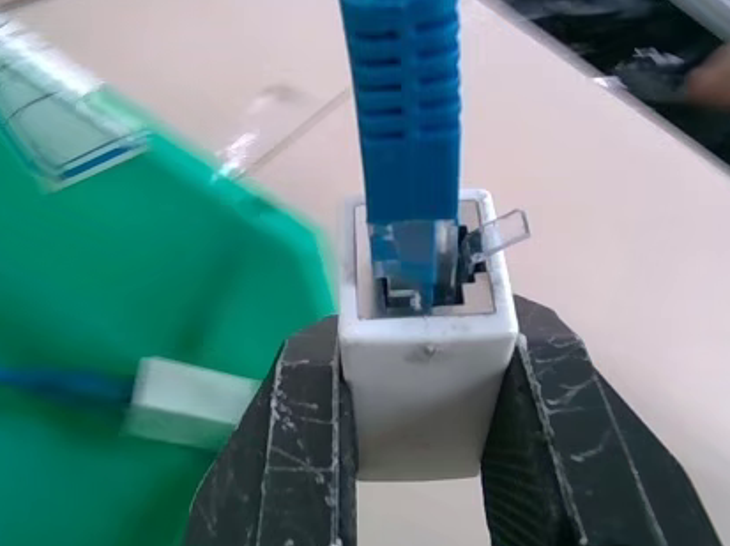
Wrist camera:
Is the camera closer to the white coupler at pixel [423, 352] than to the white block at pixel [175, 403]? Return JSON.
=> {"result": true}
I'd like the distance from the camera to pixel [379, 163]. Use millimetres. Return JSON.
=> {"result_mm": 70}
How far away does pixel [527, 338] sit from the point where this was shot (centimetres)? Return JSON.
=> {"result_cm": 7.9}
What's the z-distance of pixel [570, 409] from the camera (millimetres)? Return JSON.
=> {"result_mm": 69}
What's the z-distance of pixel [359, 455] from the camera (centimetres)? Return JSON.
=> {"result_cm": 8.5}
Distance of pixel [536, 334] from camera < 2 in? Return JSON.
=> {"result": false}
